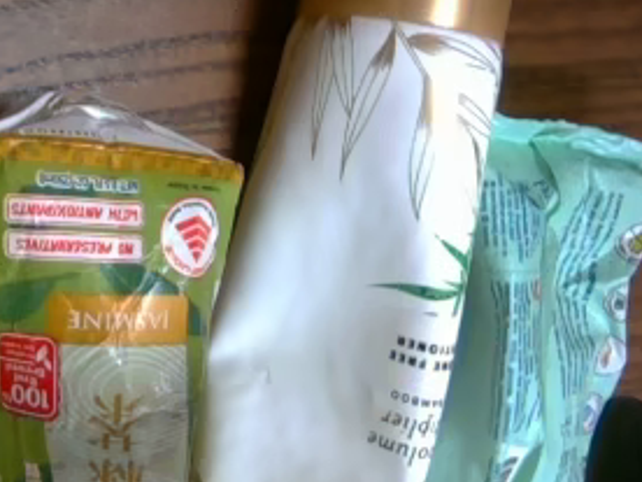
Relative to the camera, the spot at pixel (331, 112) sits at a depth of 16.5 centimeters.
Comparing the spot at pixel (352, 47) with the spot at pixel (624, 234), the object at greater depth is the spot at pixel (624, 234).
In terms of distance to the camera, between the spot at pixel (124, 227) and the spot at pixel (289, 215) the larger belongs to the spot at pixel (289, 215).
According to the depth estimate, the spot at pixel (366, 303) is 16.8 centimeters from the camera.
